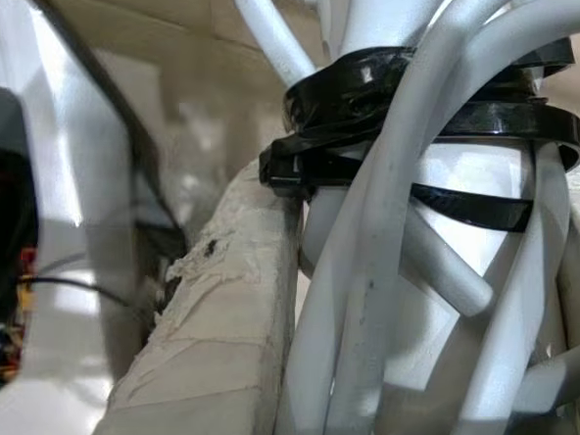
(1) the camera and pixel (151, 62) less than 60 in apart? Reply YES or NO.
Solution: YES
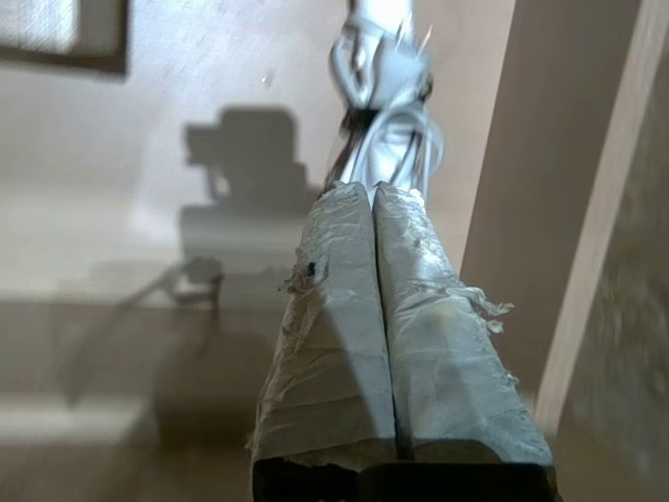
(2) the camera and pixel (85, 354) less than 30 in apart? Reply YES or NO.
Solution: YES
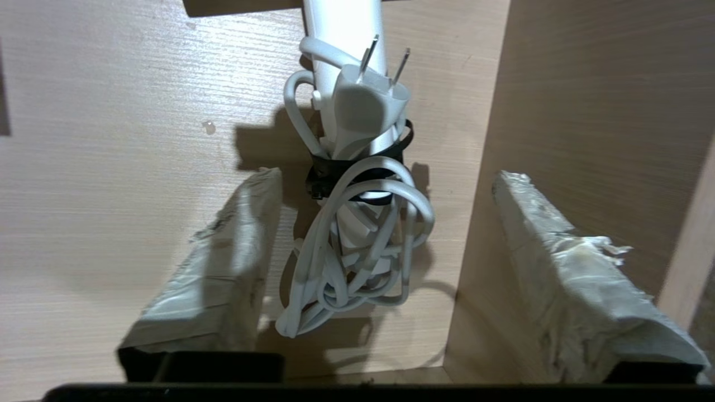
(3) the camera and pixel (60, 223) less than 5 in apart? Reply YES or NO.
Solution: NO
